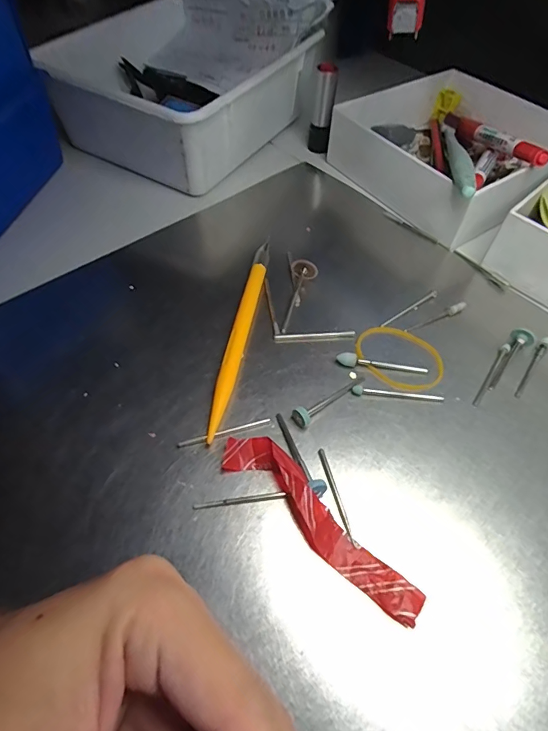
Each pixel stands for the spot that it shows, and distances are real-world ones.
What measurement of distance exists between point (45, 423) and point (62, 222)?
0.209m

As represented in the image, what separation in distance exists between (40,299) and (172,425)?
0.131 meters

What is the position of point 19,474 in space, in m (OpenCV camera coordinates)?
(-0.113, 0.048, 0.192)

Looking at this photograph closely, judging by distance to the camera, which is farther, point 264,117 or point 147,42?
point 147,42

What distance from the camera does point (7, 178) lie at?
0.272 meters

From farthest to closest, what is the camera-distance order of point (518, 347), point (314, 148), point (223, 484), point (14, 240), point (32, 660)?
point (314, 148), point (14, 240), point (518, 347), point (223, 484), point (32, 660)

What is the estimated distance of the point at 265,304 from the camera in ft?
0.817

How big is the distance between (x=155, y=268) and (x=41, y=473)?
0.543 feet

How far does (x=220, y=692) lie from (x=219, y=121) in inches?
11.62

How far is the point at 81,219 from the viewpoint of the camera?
0.360 meters

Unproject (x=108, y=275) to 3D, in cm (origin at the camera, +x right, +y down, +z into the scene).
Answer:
(-11.0, -5.9, 28.7)

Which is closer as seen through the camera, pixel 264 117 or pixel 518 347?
pixel 518 347

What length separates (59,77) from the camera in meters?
0.286

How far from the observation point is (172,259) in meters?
0.313

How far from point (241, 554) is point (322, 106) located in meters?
0.320

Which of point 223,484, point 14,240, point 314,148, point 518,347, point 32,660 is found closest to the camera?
point 32,660

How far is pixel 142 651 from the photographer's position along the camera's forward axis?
10.3cm

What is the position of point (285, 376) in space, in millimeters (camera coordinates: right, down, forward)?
(6, 6, 223)

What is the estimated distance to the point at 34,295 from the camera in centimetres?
26.1

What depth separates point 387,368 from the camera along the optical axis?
224 mm

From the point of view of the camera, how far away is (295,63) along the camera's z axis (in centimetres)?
32.7

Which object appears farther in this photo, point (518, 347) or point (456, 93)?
point (456, 93)

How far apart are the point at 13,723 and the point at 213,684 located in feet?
0.141
